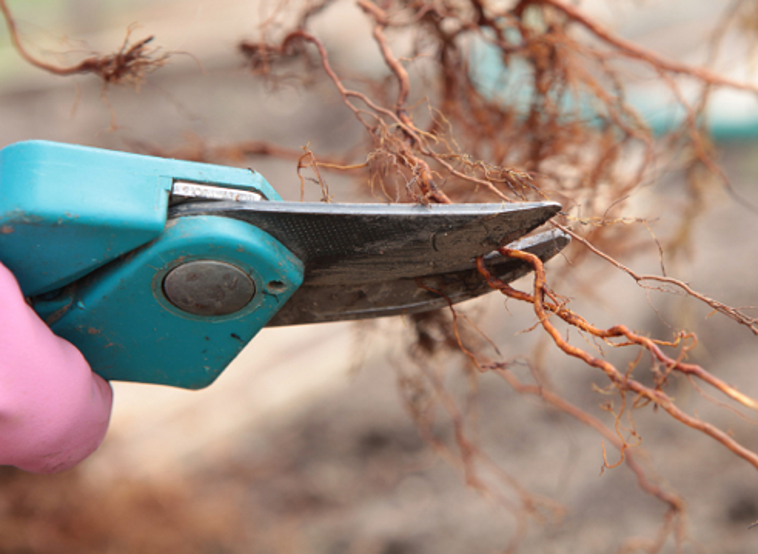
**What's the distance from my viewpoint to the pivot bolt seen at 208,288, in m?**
about 0.111 metres

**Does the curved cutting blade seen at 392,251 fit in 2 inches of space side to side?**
yes

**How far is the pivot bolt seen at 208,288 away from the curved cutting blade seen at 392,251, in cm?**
about 3.0 centimetres

